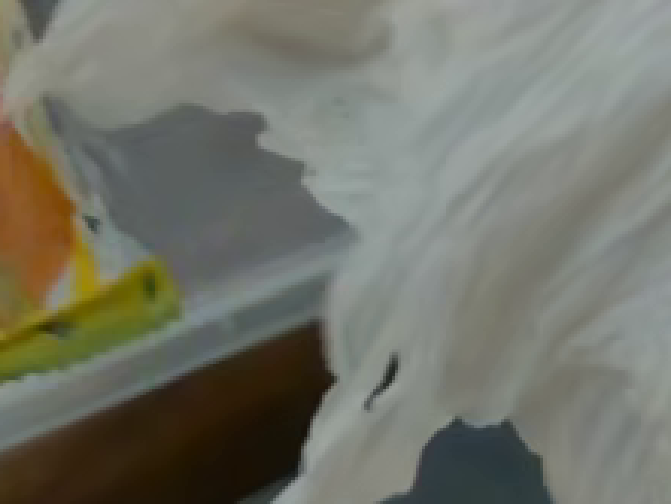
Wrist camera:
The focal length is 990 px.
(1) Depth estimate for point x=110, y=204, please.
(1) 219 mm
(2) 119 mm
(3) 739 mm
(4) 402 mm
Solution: 1
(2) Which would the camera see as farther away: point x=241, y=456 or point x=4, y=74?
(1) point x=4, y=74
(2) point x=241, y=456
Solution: 2
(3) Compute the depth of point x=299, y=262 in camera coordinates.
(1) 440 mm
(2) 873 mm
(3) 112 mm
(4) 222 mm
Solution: 4
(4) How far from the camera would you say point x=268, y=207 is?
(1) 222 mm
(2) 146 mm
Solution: 1
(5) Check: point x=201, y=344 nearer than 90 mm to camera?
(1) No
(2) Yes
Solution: 1
